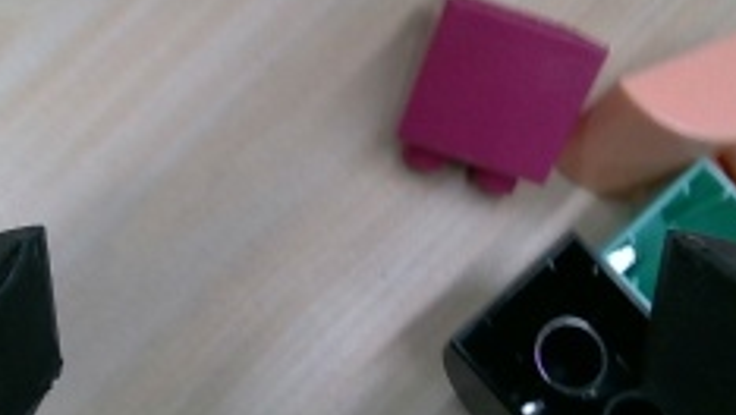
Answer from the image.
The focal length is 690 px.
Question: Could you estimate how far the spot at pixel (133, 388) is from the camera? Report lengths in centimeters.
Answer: 12.6 cm

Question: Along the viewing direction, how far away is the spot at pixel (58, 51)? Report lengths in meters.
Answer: 0.145 m

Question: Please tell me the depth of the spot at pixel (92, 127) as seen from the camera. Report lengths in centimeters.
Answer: 14.1 cm

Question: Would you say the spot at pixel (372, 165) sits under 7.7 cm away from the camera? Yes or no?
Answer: no

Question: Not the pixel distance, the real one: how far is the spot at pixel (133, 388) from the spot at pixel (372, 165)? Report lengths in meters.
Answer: 0.068 m

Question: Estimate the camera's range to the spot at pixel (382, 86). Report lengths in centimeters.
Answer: 15.7 cm

